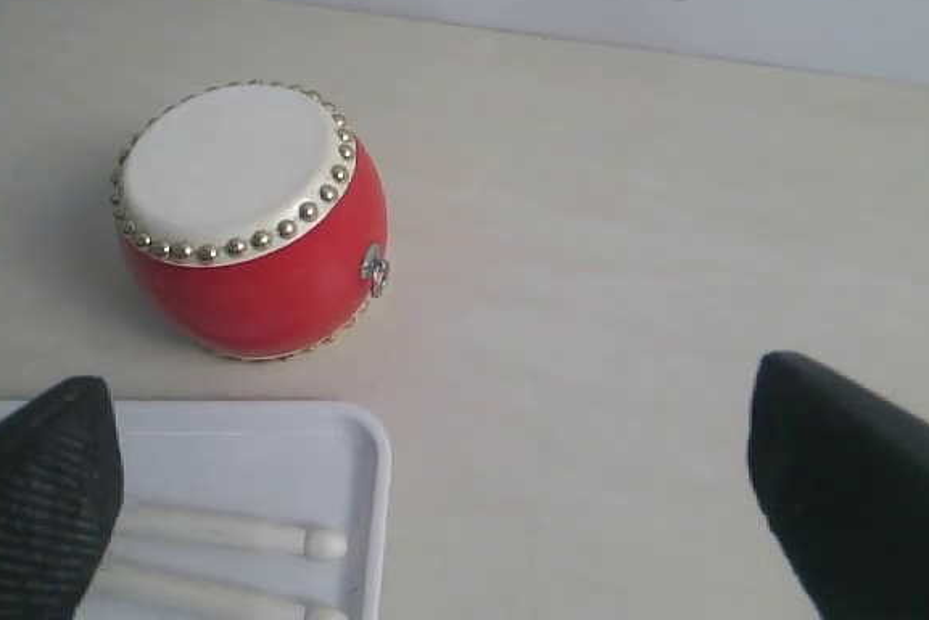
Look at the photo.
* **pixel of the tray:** 229,450
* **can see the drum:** Yes
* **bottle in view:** No
